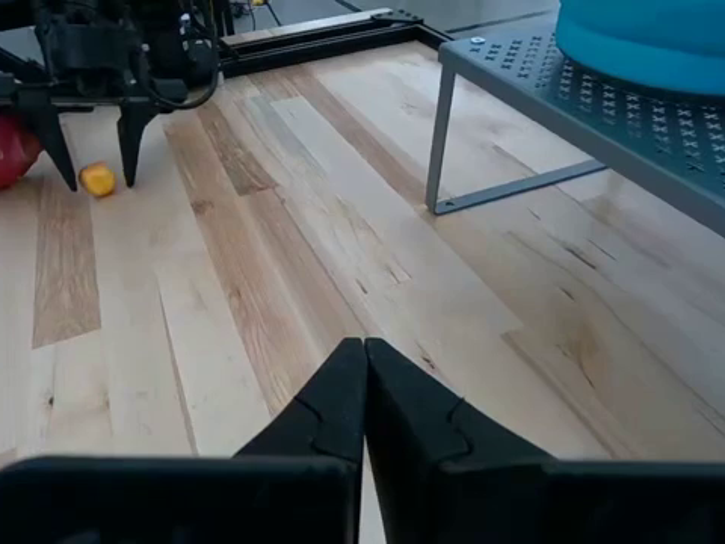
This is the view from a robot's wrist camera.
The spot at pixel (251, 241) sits 40.0 cm from the camera.
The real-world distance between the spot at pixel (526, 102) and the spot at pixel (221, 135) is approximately 36.5 cm.
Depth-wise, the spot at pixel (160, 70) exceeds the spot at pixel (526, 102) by 32.9 cm.
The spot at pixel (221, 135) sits 53.9 cm from the camera.
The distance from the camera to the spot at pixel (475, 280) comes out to 36.6 cm.
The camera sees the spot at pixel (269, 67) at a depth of 69.0 cm.
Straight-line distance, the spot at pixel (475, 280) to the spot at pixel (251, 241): 18.0 cm.
